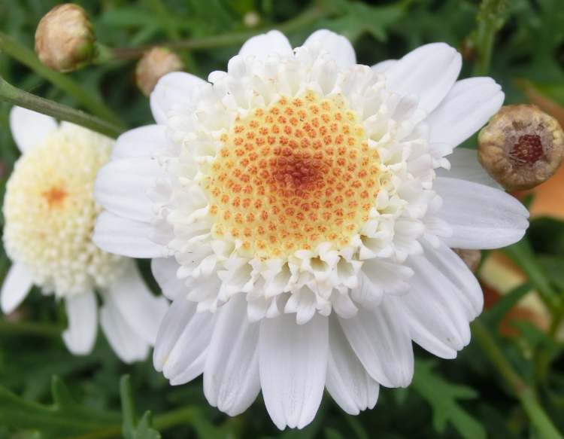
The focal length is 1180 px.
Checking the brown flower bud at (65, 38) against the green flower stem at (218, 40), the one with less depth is the brown flower bud.
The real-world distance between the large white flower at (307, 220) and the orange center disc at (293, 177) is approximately 0.5 cm.
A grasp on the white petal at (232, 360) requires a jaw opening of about 0.6 cm.
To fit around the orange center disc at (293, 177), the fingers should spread 1.9 cm.
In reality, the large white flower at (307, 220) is 4.3 cm wide.
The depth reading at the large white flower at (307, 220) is 12.8 cm.
